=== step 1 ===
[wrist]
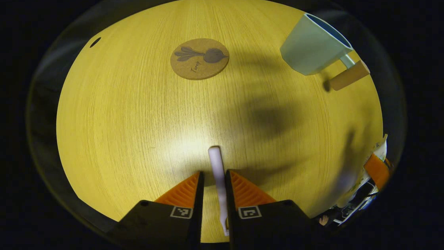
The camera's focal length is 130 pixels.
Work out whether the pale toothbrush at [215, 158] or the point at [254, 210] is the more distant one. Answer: The pale toothbrush at [215, 158].
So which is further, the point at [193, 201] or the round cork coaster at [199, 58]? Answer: The round cork coaster at [199, 58].
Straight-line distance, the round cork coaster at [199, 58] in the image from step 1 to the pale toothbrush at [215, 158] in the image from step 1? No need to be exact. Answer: Approximately 135 millimeters.
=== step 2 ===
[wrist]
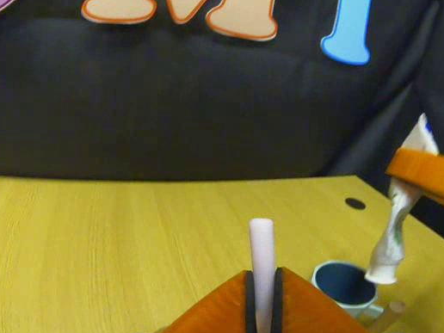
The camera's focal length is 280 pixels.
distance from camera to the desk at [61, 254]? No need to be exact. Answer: Approximately 391 millimeters.
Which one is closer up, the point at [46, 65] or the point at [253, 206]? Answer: The point at [46, 65].
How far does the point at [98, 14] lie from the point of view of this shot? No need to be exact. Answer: Approximately 363 millimeters.
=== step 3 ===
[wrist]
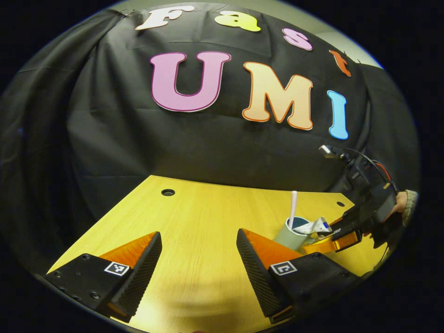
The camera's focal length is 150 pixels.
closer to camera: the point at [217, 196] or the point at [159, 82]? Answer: The point at [159, 82].
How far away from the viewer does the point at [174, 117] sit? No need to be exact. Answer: Approximately 549 millimeters.
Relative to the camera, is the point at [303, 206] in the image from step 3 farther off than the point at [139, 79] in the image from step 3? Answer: Yes.
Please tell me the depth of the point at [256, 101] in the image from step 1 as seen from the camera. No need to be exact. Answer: Approximately 140 millimeters.
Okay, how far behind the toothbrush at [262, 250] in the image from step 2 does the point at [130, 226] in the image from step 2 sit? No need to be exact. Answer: Approximately 374 millimeters.
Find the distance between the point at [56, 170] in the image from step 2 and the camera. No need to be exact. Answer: Approximately 520 millimeters.
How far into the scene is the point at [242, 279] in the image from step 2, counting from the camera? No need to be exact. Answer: Approximately 130 millimeters.
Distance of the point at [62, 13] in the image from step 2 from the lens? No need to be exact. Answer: Approximately 333 millimeters.
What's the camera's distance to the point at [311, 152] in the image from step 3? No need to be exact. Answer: Approximately 690 millimeters.
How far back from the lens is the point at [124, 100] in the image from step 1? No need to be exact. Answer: Approximately 137 millimeters.
